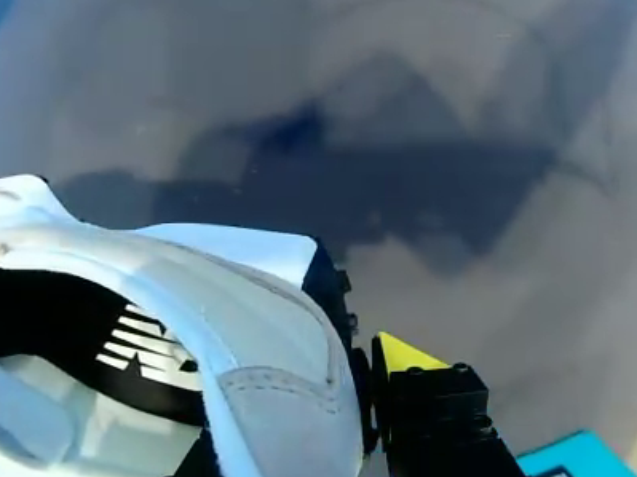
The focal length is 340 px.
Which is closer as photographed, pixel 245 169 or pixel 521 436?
pixel 245 169

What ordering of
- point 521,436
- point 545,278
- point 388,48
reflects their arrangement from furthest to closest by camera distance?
point 521,436 > point 545,278 > point 388,48

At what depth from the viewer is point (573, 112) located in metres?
0.235

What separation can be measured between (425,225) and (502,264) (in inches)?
3.25

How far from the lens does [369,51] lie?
9.05 inches

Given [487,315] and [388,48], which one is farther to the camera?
[487,315]

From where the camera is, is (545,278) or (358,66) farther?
(545,278)

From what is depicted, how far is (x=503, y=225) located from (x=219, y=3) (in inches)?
12.06

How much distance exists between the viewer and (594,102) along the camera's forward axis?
0.232 metres

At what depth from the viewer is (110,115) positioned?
0.786ft

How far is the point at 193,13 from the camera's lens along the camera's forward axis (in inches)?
8.77

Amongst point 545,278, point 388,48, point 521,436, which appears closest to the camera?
point 388,48

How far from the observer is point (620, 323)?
28.0 centimetres

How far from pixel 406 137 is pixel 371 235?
3.15 inches

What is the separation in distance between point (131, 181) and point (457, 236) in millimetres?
274

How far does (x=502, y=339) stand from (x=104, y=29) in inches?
18.76

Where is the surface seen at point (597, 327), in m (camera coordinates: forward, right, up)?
(0.279, 0.314, -0.114)

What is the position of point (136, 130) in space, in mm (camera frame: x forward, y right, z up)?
(242, -154, 86)

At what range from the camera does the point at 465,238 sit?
10.17 inches

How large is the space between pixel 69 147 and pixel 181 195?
0.439 feet

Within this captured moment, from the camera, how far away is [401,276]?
0.867 ft

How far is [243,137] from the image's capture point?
0.244 metres

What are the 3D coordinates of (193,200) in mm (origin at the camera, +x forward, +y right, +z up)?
(253, -99, 28)
